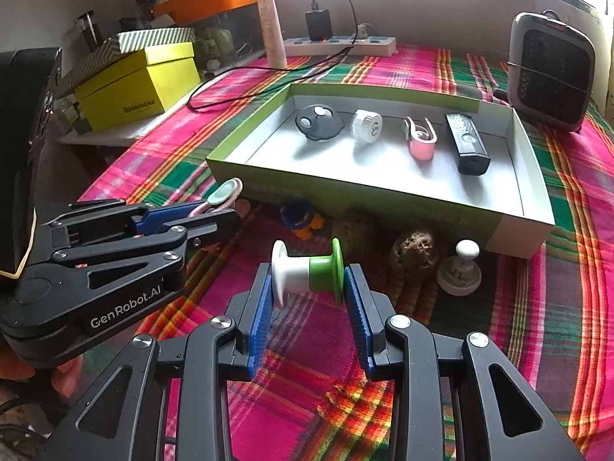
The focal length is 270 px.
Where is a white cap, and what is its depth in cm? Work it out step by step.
Location: (366, 126)
Edge pixels: (363, 143), (369, 111)
Size in pixels = √((369 − 363)² + (143 − 111)²) = 33 px
True size ≈ 2.8 cm
Distance from the camera = focal length × true size ÷ size in pixels = 270 × 2.8 ÷ 33 = 22.9 cm
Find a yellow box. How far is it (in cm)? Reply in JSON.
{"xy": [136, 87], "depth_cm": 37.6}
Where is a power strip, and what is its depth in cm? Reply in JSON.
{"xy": [339, 43], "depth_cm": 43.9}
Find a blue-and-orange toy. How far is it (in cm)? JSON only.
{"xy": [302, 219], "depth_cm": 16.7}
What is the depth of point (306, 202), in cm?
17.3
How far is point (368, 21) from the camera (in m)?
0.515
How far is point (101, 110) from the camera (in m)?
0.423
